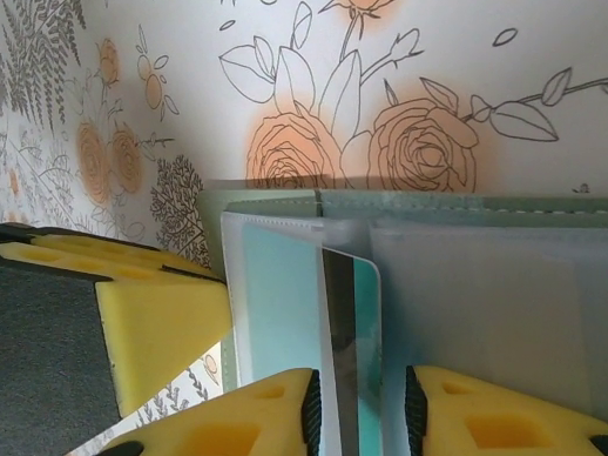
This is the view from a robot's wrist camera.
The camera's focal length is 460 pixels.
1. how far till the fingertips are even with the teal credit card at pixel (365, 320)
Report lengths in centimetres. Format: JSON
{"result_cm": 0.6}
